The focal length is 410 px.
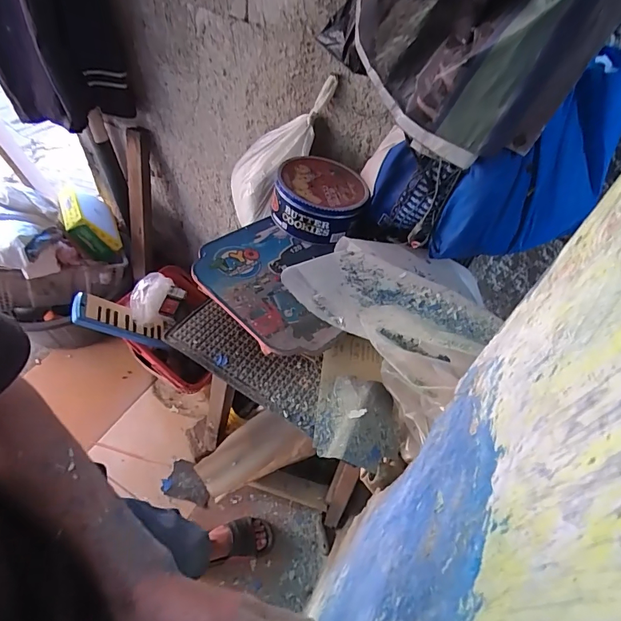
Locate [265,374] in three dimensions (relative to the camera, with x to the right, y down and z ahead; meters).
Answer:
(-0.081, 0.114, 0.733)

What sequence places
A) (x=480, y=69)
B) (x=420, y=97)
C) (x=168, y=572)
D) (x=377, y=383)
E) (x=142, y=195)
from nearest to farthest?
(x=168, y=572), (x=480, y=69), (x=420, y=97), (x=377, y=383), (x=142, y=195)

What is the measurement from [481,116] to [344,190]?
314mm

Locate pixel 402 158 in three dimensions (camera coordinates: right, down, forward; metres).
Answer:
(0.162, -0.269, 0.722)

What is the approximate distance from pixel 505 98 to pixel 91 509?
63.9 centimetres

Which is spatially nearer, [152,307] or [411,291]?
[411,291]

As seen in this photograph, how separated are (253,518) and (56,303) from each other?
0.99 meters

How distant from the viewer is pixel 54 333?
1.45m

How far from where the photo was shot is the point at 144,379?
4.940ft

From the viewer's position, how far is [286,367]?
2.437 ft

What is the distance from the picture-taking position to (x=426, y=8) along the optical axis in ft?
1.73

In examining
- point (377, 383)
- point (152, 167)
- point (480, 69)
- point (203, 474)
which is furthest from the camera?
point (152, 167)

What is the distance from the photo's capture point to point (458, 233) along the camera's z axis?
70.8cm

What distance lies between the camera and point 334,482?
1.06 meters

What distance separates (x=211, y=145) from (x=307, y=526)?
1145mm

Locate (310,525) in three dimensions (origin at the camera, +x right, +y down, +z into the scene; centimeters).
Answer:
(0.1, 64.8, 123.5)

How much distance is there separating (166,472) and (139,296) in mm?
562

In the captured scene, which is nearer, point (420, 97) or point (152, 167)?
point (420, 97)

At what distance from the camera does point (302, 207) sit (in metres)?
0.78

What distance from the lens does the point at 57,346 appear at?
150.8cm

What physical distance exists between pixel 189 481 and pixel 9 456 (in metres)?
1.06

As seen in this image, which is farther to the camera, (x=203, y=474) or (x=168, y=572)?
(x=203, y=474)

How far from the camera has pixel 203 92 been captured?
1065mm
